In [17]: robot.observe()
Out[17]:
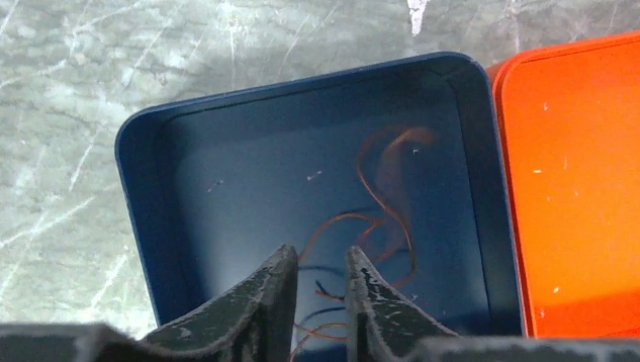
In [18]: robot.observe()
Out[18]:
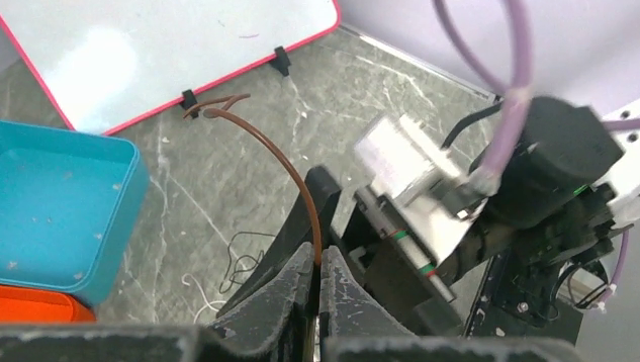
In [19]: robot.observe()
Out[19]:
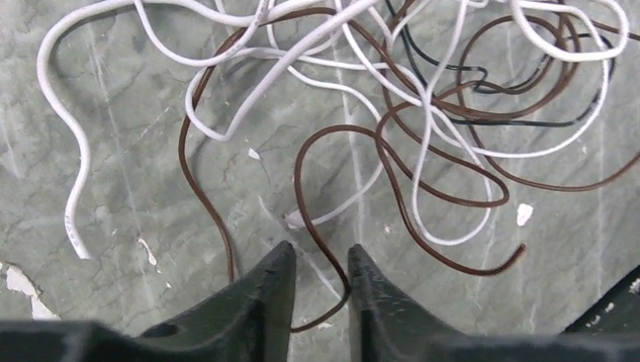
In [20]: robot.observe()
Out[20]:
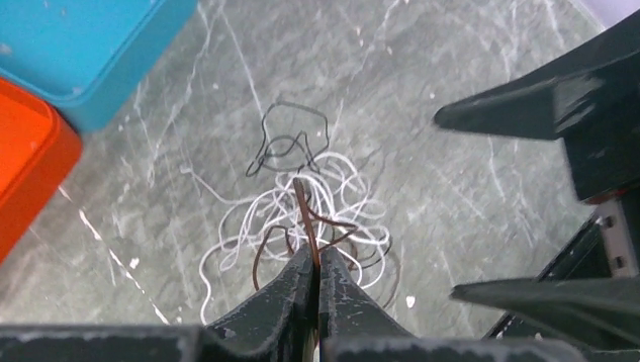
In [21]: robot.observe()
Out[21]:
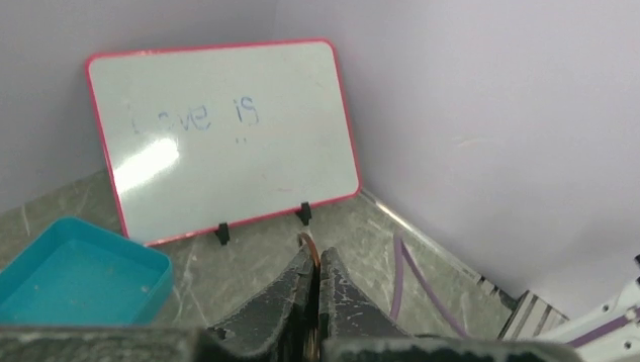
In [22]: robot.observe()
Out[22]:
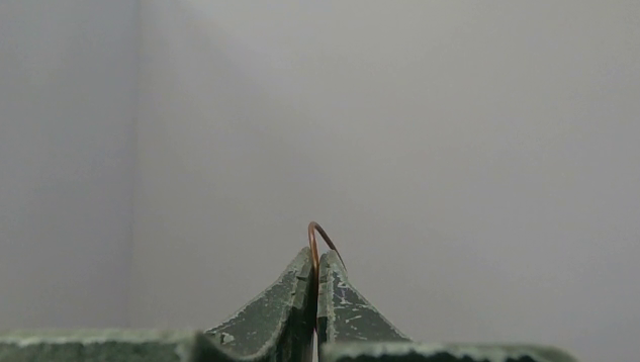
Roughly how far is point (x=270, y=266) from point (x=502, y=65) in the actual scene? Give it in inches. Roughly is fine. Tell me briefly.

Straight line: 21 inches.

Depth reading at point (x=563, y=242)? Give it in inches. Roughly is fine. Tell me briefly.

Point (x=563, y=242) sits about 30 inches away.

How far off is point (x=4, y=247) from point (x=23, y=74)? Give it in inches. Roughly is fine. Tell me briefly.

Close to 7 inches.

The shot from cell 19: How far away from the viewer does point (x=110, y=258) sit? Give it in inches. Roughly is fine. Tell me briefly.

Roughly 6 inches from the viewpoint.

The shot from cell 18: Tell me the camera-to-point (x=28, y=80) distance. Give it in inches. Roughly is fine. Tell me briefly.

Maybe 25 inches.

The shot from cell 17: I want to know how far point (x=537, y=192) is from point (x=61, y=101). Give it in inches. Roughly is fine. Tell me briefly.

Just about 12 inches.

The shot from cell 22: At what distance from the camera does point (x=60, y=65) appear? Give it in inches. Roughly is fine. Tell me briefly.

The depth is 20 inches.

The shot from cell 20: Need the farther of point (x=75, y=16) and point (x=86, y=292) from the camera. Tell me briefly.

Point (x=75, y=16) is farther.

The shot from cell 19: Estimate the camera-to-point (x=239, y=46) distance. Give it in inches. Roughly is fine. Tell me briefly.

The camera is 6 inches from point (x=239, y=46).

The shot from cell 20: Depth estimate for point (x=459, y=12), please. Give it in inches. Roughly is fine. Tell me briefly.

20 inches, roughly.

